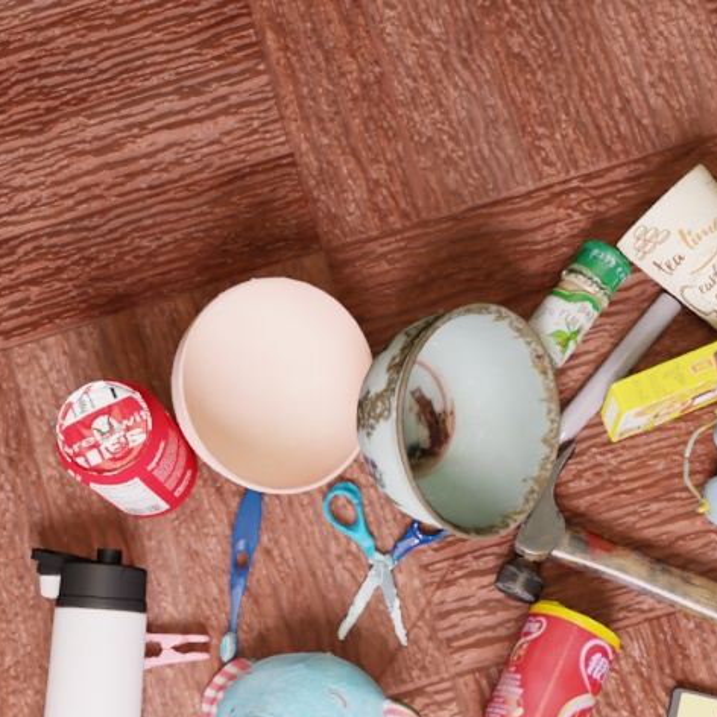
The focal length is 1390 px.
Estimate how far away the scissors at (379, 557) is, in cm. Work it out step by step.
Edge pixels: (342, 481), (342, 639)
Actual size across the view ≈ 11.5 cm
Size in the image = 639 - 481 = 158 px
Depth = focal length * actual size / size in the image = 1390 * 11.5 / 158 = 101.2 cm
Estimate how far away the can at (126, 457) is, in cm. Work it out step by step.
Edge pixels: (58, 453), (195, 454)
Actual size across the view ≈ 9.5 cm
Size in the image = sqrt((195 - 58)^2 + (454 - 453)^2) = 137 px
Depth = focal length * actual size / size in the image = 1390 * 9.5 / 137 = 96.4 cm
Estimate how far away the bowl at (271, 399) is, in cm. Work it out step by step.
Edge pixels: (271, 277), (271, 494)
Actual size across the view ≈ 15.4 cm
Size in the image = 494 - 277 = 217 px
Depth = focal length * actual size / size in the image = 1390 * 15.4 / 217 = 98.6 cm
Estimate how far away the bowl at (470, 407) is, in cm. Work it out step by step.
Edge pixels: (467, 304), (467, 538)
Actual size across the view ≈ 16.3 cm
Size in the image = 538 - 304 = 234 px
Depth = focal length * actual size / size in the image = 1390 * 16.3 / 234 = 96.8 cm
